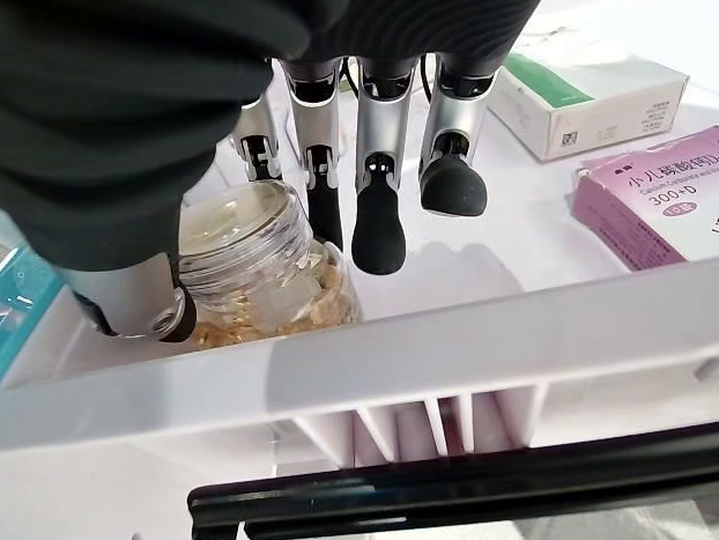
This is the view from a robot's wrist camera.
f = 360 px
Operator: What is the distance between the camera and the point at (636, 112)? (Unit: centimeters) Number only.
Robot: 22.4
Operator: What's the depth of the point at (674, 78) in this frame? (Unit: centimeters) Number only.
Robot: 21.6
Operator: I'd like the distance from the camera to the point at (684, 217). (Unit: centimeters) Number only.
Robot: 15.4
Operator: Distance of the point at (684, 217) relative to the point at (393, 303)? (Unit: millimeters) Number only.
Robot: 136
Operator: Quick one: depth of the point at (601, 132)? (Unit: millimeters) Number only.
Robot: 230
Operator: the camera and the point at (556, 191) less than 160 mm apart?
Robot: Nope.
